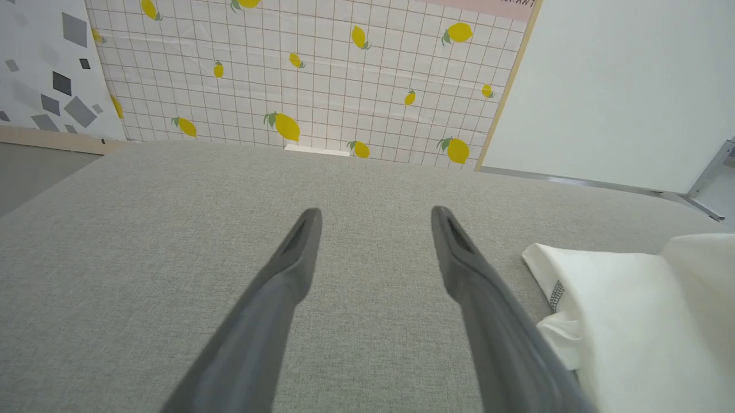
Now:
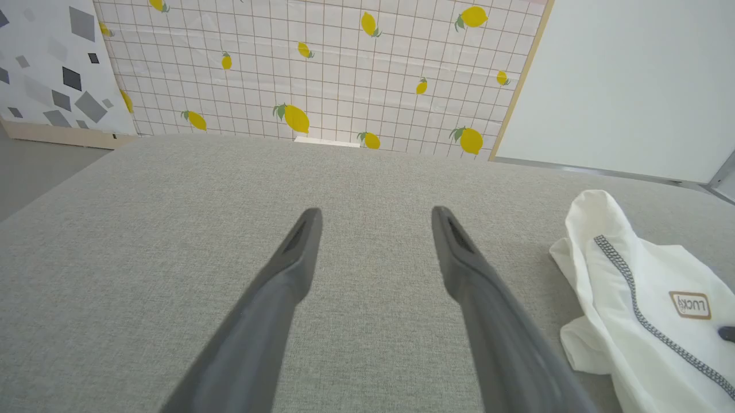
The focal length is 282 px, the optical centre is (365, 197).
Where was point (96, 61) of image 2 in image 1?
[87, 66]
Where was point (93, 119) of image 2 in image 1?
[82, 124]
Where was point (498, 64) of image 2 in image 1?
[483, 78]
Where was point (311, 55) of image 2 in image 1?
[302, 65]
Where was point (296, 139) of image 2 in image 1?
[286, 146]
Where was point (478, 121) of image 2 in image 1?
[464, 132]
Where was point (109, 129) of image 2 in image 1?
[98, 134]
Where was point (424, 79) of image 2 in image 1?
[412, 90]
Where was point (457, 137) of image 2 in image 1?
[444, 147]
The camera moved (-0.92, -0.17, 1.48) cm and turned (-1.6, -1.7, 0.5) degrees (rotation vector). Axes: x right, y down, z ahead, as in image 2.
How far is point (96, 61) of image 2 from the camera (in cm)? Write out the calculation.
In image 1: (87, 66)
Lens distortion: too large to triangulate
Depth by eye: about 83.8 cm
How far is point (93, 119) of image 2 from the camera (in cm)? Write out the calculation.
In image 1: (82, 124)
Lens distortion: too large to triangulate
Depth by eye: about 96.1 cm
